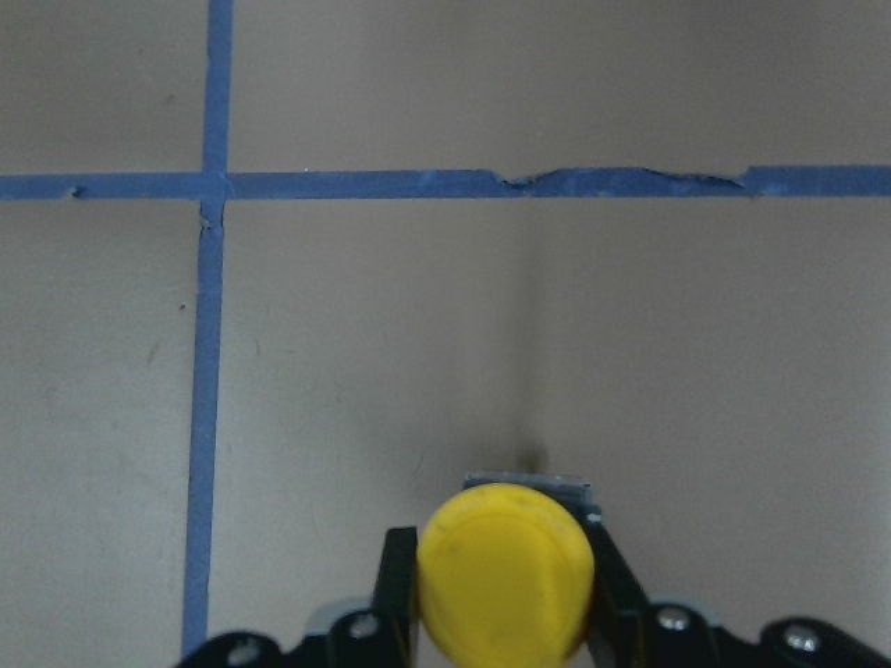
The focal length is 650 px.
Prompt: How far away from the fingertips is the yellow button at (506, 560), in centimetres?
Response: That's about 2.9 centimetres.

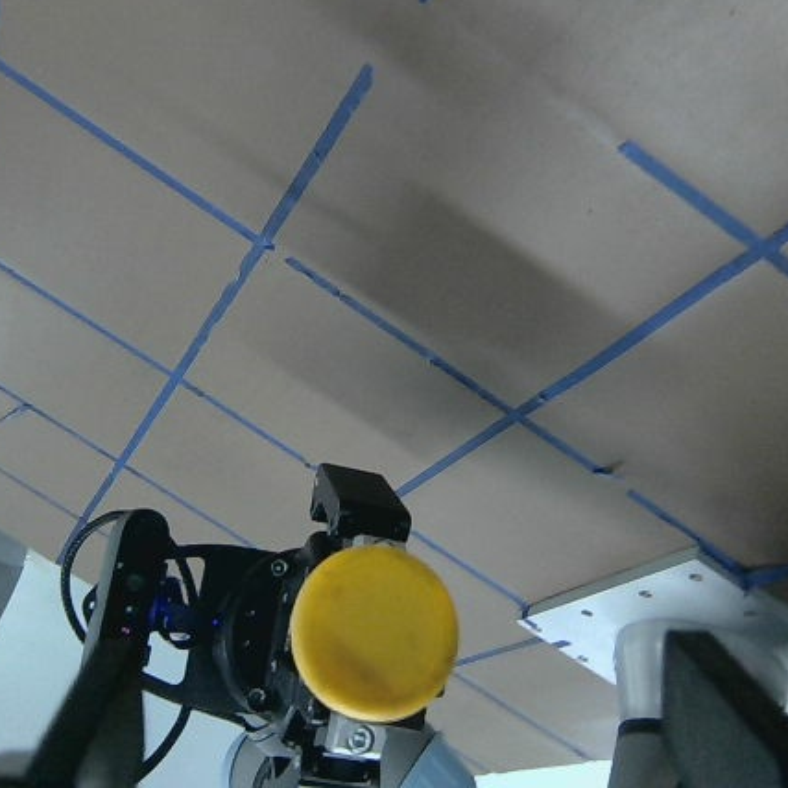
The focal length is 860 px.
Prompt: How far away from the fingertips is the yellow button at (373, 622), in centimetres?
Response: That's about 12.5 centimetres.

